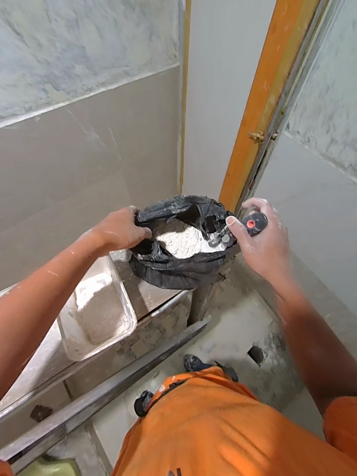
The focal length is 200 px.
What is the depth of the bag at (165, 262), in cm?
42.2
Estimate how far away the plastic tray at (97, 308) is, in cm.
39.8
